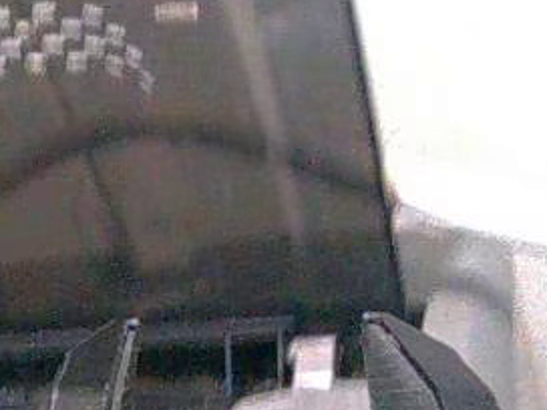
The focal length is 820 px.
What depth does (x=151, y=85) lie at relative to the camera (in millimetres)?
309

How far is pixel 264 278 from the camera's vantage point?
31.1 centimetres

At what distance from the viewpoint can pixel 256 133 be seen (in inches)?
11.80

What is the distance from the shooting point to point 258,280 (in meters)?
0.31

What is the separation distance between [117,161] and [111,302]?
0.204 feet

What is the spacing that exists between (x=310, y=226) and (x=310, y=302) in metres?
0.03

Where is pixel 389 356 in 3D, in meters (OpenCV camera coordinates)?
(0.014, 0.018, 0.099)

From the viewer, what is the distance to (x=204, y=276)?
0.32 m

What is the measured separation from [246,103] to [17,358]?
0.16 meters

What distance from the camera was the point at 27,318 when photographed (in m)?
0.36

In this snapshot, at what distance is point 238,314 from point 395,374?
22.6 centimetres

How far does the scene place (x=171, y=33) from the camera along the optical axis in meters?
0.30

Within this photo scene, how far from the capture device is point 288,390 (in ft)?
0.94

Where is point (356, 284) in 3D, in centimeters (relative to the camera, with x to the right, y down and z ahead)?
(3.0, 2.9, 30.1)

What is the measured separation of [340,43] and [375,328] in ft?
0.62

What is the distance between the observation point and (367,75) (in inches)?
11.22

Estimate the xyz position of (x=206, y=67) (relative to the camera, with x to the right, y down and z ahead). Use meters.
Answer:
(-0.025, -0.050, 0.299)

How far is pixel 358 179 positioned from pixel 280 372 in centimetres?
7.6
